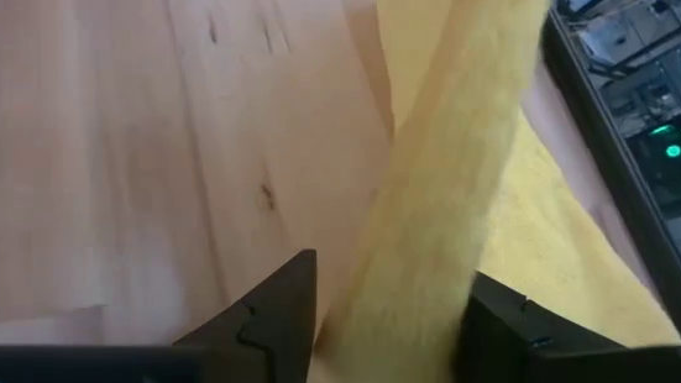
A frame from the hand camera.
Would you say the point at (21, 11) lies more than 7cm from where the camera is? yes
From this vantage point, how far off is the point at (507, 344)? approx. 6.3cm
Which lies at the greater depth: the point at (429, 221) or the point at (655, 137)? the point at (655, 137)
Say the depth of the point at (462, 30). approx. 8.0cm
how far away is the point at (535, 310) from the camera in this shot approx. 7.0cm
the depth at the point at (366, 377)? approx. 8.1cm
